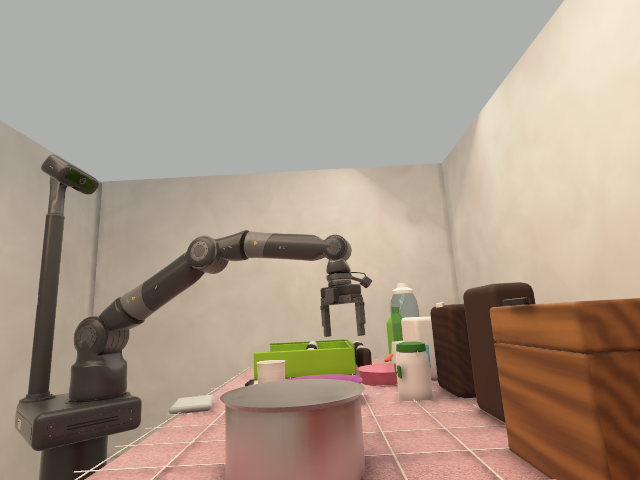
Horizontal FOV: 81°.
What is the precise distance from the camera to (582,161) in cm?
167.7

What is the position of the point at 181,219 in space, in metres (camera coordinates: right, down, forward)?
(-1.282, -0.190, 3.469)

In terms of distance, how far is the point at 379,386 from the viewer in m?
1.496

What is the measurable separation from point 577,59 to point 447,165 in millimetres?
1730

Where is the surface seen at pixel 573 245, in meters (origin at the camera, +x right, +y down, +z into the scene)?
(1.195, 0.026, 1.767)

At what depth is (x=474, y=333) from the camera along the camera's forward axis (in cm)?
103.5

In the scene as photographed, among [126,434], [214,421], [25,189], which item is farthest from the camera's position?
[126,434]

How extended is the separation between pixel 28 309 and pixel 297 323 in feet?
6.430

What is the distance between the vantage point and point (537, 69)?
1.973m

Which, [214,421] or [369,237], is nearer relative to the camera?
[214,421]

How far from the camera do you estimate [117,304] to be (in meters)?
1.129

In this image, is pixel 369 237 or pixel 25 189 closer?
pixel 25 189

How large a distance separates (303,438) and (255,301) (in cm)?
276.8

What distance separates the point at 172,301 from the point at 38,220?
1170 mm

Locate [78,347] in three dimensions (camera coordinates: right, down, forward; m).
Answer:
(-0.714, 0.318, 1.109)

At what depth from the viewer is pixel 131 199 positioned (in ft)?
11.531

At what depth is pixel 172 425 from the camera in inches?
42.23

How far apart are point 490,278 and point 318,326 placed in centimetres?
144.2

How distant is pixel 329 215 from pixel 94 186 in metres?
2.298

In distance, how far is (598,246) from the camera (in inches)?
63.32

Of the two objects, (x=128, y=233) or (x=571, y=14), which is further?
(x=128, y=233)

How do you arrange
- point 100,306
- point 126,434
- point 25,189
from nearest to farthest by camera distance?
point 25,189 → point 126,434 → point 100,306

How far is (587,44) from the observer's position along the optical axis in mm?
1609
